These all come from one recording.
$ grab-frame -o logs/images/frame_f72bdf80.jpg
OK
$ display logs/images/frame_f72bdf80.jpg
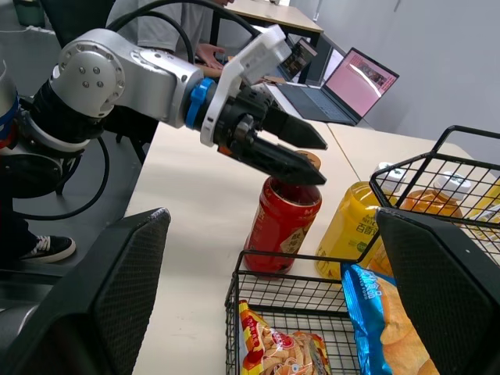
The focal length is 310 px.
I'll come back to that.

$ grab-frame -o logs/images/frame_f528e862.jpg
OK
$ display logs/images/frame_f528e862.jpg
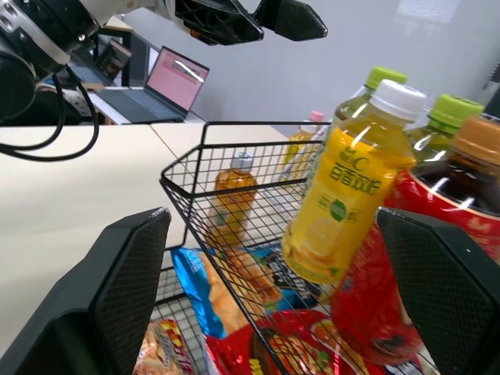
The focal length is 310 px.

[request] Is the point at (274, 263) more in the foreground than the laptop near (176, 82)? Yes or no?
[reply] Yes.
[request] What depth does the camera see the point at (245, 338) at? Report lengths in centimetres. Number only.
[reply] 29.6
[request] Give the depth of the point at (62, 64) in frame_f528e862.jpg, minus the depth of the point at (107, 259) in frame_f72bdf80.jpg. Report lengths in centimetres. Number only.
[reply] 20.6
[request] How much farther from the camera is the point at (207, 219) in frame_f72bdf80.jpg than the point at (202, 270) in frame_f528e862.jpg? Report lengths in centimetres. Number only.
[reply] 8.4
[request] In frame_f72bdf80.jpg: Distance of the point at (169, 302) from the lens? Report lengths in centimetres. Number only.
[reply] 32.4
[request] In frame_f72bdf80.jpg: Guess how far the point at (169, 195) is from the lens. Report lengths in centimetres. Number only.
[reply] 44.7
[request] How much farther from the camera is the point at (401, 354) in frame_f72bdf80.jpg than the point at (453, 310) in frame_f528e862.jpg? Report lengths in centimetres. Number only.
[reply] 19.0
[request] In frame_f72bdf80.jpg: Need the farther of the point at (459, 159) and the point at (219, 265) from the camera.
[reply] point at (219, 265)
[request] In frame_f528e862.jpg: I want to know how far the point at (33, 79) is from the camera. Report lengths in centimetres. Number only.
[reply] 25.6
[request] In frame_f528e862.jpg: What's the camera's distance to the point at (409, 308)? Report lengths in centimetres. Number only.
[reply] 8.5
